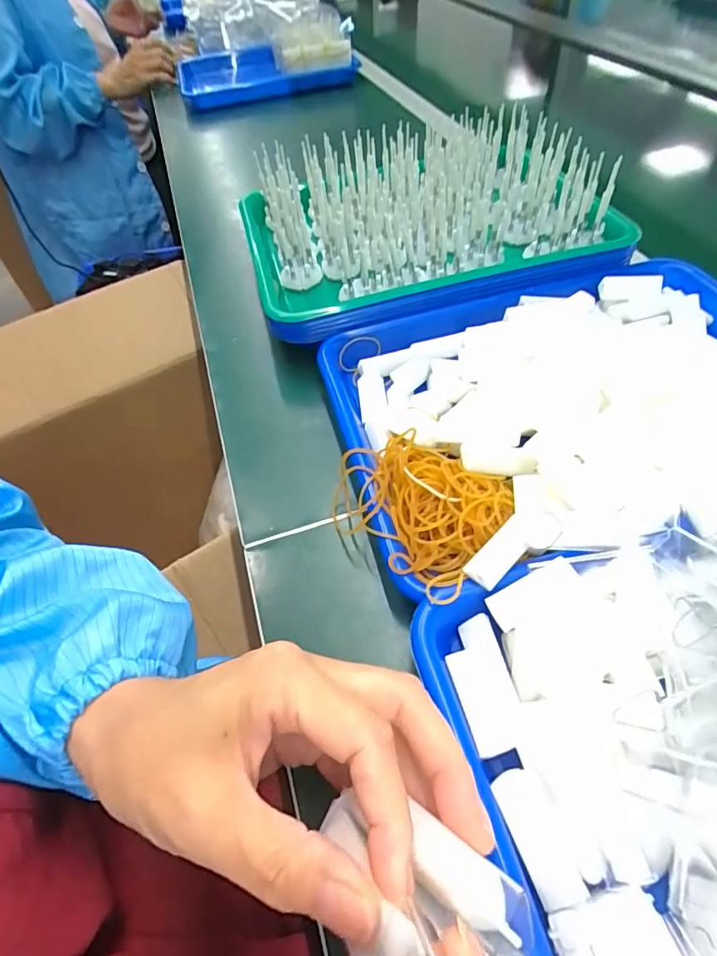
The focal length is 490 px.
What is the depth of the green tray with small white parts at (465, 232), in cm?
46.7
